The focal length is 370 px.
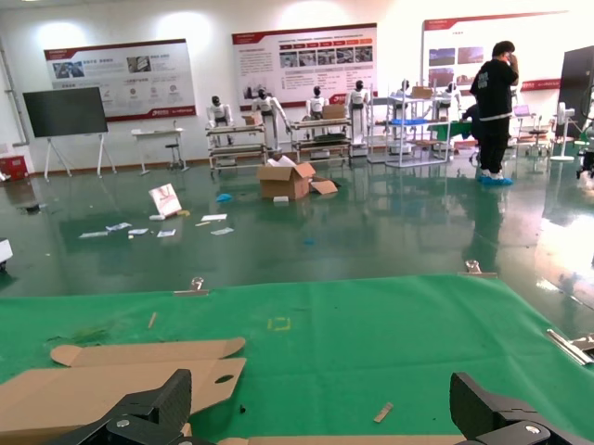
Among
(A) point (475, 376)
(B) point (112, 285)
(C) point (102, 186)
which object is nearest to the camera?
(A) point (475, 376)

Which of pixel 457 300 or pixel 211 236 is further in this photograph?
pixel 211 236

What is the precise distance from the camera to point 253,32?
6002 millimetres

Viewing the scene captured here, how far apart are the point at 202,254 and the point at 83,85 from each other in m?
5.038

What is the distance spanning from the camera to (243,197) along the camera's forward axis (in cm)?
478.6

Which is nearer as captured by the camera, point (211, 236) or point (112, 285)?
point (112, 285)

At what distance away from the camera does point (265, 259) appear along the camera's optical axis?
287.2cm

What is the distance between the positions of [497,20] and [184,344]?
22.929 feet

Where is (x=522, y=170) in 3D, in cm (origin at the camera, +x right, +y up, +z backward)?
(331.9, 81.3, -534.2)

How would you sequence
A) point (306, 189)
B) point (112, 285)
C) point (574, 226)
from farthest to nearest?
1. point (306, 189)
2. point (574, 226)
3. point (112, 285)

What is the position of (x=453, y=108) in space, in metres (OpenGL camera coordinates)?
(2.692, 2.042, -6.306)

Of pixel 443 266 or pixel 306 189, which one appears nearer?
pixel 443 266

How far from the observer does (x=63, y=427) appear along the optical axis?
0.378 m

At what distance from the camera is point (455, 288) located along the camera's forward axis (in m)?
0.702

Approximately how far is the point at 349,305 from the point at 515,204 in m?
3.878

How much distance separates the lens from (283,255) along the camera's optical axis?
2915 millimetres

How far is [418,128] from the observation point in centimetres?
650.1

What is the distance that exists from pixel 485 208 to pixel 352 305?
3.622m

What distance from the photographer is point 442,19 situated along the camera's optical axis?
575.7 cm

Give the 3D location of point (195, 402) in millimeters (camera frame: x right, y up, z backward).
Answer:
(-117, -200, -406)

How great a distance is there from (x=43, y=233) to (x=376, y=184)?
4.009m

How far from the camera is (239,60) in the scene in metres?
6.136

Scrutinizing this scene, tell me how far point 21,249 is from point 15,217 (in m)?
1.491
